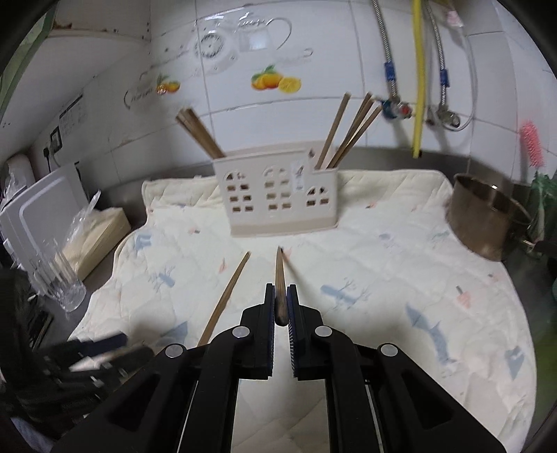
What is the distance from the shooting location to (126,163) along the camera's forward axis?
46.0 centimetres

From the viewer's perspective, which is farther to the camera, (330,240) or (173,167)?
(173,167)

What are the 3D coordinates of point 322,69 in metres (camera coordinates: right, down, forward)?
(0.090, -0.338, 0.329)

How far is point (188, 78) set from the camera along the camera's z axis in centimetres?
34.5

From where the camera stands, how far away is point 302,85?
1.161 ft

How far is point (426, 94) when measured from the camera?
30.4 cm

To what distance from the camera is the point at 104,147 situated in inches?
16.89

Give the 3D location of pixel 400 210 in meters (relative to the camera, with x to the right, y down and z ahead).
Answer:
(0.255, -0.055, 0.390)

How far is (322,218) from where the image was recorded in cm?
35.8

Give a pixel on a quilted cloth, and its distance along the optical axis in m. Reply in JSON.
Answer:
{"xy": [400, 279], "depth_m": 0.247}

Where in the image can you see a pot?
(487, 216)

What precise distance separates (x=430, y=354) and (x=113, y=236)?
653mm

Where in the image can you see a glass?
(57, 279)

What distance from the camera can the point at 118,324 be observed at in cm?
22.7

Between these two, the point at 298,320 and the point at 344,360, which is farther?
the point at 298,320

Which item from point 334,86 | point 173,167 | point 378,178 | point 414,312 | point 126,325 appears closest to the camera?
point 414,312

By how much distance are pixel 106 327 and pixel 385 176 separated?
589 millimetres

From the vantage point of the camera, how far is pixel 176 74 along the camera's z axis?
33.6cm

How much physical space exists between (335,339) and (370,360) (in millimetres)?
17

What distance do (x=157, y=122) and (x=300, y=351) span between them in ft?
1.789

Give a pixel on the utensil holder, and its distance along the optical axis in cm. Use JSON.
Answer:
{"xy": [275, 199], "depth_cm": 33.6}
